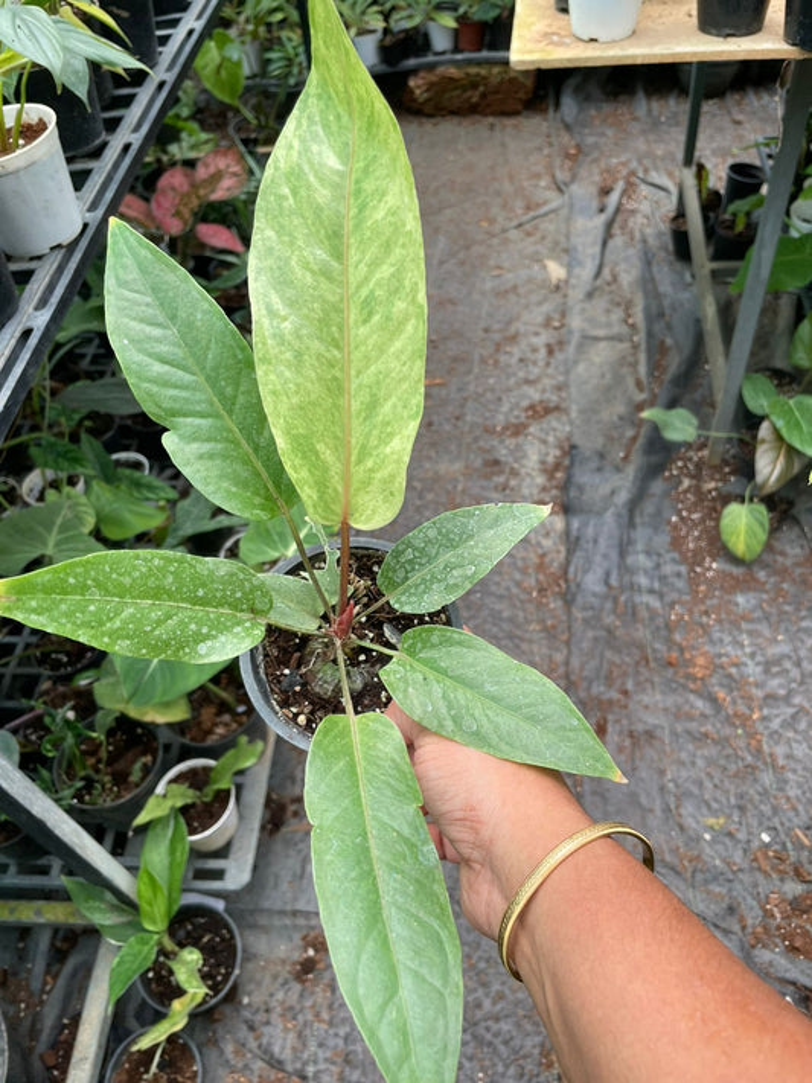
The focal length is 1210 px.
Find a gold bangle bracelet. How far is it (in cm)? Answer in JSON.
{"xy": [552, 865], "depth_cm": 54.8}
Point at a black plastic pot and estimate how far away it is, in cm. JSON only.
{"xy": [258, 664], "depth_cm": 65.2}
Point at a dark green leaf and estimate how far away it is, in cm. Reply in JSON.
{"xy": [491, 701], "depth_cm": 55.2}
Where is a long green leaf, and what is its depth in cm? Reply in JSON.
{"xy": [191, 378], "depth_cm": 57.6}
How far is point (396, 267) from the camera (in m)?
0.53
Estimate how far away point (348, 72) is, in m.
0.50
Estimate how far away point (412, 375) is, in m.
0.54
